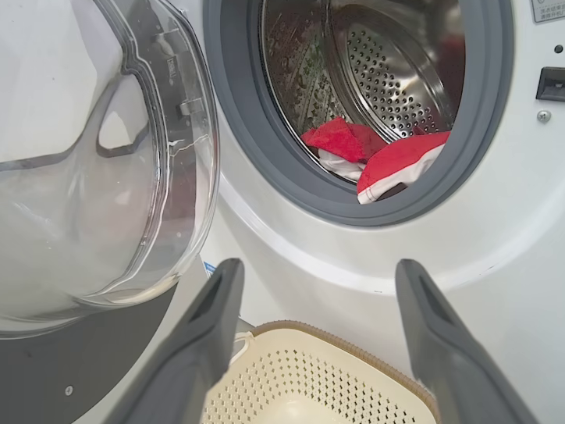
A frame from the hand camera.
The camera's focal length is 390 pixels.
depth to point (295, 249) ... 534 millimeters
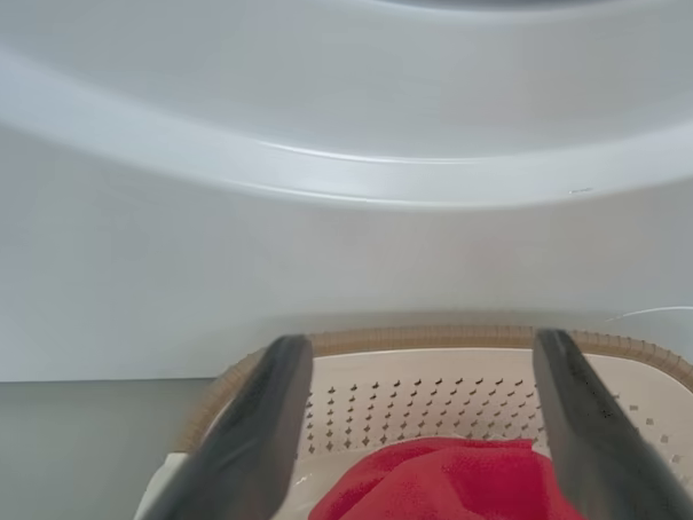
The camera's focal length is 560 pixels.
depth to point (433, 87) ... 197 millimeters
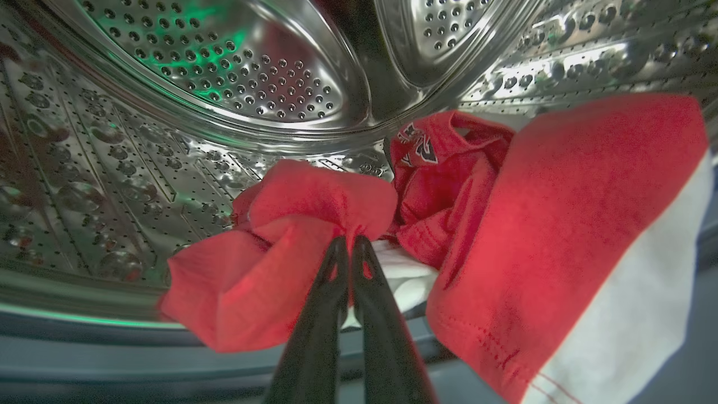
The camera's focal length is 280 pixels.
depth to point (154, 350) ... 135 millimeters
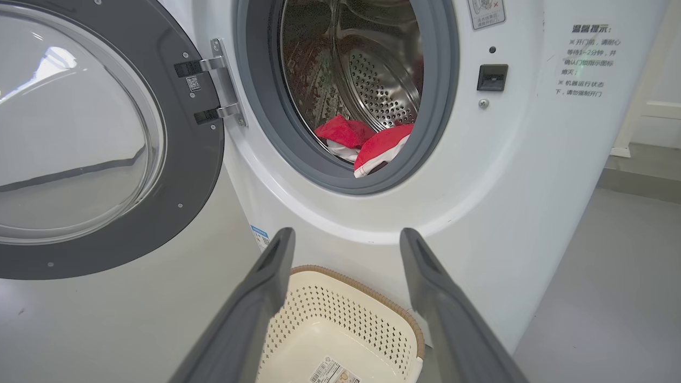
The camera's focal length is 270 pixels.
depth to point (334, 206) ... 467 millimeters
